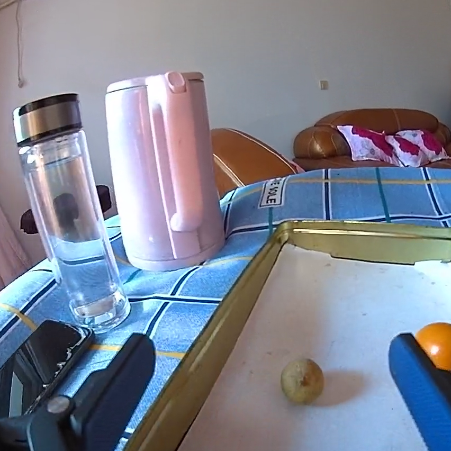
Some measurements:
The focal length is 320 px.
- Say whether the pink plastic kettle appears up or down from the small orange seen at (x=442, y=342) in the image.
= up
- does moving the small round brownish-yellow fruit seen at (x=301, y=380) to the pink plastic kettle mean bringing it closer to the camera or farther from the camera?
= farther
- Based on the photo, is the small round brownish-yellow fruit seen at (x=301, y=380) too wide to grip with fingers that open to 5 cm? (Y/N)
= N.
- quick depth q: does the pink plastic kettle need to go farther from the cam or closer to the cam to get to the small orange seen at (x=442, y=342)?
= closer
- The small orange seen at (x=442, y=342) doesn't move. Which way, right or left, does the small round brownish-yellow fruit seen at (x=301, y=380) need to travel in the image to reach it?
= right
